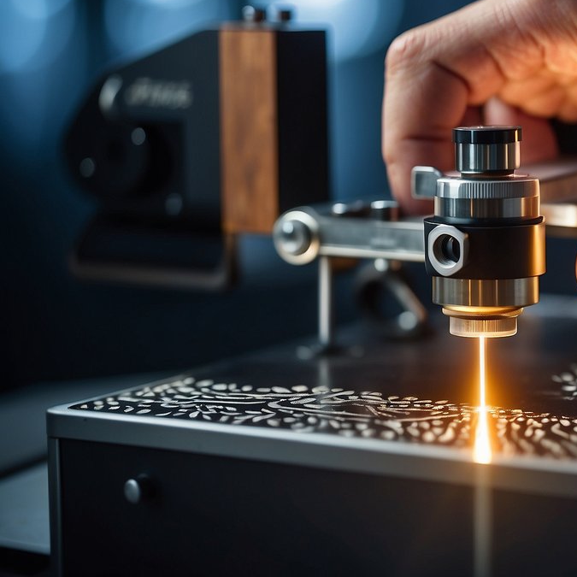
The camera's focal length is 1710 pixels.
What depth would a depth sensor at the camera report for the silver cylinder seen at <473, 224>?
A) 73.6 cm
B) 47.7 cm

B

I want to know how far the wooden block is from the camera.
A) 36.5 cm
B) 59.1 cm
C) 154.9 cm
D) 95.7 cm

B

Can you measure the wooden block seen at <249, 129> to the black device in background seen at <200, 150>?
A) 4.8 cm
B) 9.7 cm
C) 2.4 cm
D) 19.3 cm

C

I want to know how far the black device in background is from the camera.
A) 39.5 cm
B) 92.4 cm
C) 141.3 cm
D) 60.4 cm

D

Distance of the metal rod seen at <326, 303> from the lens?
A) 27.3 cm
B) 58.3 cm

B

